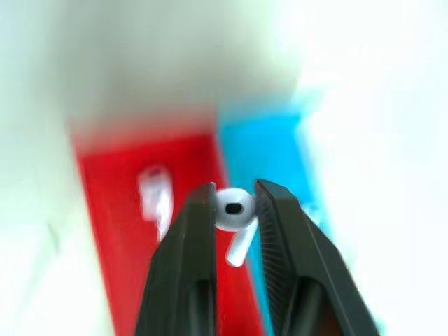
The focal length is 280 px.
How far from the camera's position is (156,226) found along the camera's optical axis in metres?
0.182

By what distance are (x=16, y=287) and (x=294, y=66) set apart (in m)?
0.271

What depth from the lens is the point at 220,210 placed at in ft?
0.319

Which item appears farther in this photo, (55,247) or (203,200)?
(55,247)

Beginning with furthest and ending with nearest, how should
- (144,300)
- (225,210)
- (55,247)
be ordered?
(55,247) → (225,210) → (144,300)

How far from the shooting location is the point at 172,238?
0.068 metres

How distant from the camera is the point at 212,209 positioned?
0.243 feet

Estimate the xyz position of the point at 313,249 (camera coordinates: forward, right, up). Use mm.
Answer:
(63, 22, -19)

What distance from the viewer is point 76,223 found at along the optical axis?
181 millimetres

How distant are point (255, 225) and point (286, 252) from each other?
46 mm

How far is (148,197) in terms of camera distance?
0.603ft

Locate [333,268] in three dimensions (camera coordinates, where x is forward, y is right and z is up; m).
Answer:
(0.061, 0.025, -0.023)

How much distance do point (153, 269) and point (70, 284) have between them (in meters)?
0.149

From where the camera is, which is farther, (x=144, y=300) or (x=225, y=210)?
(x=225, y=210)

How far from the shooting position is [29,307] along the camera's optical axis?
16.8cm

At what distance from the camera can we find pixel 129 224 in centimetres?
18.0

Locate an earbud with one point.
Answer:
(234,213)
